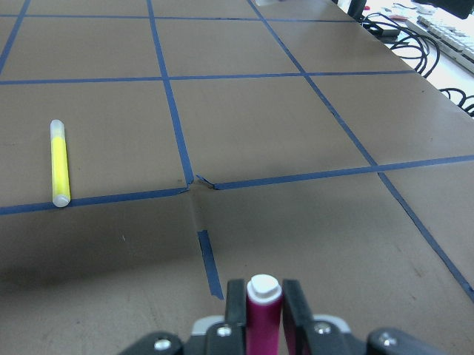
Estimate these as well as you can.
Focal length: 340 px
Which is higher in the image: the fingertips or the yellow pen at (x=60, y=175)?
the yellow pen at (x=60, y=175)
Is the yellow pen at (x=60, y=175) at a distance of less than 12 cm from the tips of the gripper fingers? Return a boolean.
false
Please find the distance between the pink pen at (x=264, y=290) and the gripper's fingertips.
27 mm
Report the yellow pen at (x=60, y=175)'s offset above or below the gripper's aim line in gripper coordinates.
up 41 mm
